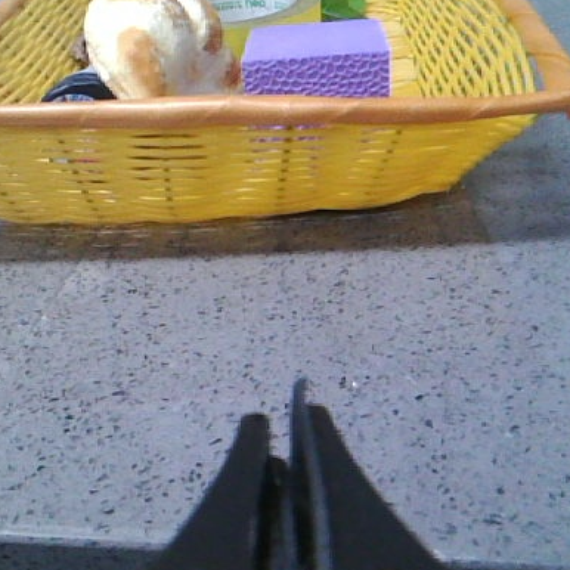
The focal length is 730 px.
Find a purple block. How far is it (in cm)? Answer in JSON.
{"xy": [318, 59], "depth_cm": 29.0}
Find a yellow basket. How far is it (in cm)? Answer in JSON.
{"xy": [191, 169], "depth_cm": 28.1}
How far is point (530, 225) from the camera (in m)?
0.308
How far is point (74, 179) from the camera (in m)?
0.286
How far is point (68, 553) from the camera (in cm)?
18.5
